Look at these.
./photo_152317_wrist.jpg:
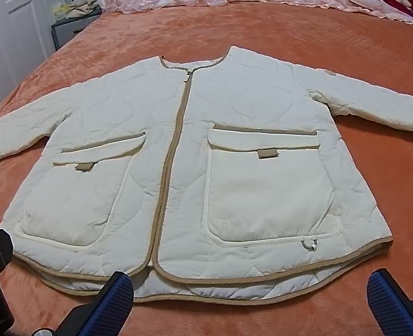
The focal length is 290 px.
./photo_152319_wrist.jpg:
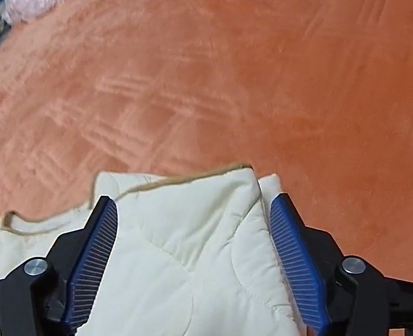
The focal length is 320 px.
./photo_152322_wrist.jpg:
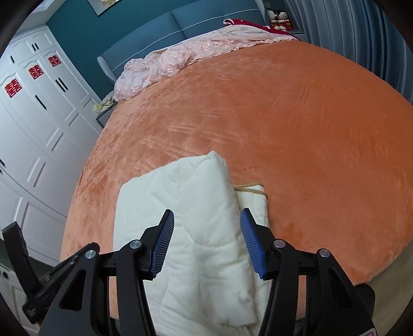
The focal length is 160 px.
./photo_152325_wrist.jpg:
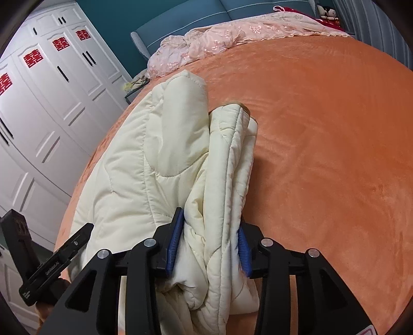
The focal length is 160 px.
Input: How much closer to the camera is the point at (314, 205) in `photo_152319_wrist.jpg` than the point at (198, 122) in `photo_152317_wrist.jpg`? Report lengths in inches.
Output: 7.7 inches
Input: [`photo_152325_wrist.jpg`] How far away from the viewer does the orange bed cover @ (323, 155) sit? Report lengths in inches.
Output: About 6.8 inches
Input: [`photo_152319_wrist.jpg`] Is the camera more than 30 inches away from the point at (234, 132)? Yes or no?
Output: No
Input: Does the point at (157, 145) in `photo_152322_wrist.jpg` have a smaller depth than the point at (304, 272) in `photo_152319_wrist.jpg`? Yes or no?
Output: No
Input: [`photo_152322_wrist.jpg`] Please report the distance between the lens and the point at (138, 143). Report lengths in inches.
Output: About 23.9 inches
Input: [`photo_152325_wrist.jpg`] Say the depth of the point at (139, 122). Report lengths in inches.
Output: About 6.2 inches
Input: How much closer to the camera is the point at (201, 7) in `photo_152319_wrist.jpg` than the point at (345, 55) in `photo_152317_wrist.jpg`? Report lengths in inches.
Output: 5.5 inches
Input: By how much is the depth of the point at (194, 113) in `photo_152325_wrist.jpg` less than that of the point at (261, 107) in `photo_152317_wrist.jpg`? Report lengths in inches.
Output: 14.2 inches
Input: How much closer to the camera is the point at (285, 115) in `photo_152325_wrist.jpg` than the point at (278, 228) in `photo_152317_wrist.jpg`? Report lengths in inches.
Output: 2.0 inches
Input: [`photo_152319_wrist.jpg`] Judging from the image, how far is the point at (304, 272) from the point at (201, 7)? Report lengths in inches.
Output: About 24.4 inches
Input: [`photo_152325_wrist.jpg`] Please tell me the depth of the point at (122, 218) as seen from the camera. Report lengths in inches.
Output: About 4.7 inches
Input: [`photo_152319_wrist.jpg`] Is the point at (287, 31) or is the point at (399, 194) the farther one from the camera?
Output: The point at (287, 31)
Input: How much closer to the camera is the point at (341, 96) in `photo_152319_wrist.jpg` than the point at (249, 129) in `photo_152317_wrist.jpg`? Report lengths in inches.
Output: 4.1 inches
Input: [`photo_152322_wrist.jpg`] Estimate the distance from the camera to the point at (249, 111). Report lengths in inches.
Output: About 17.7 inches
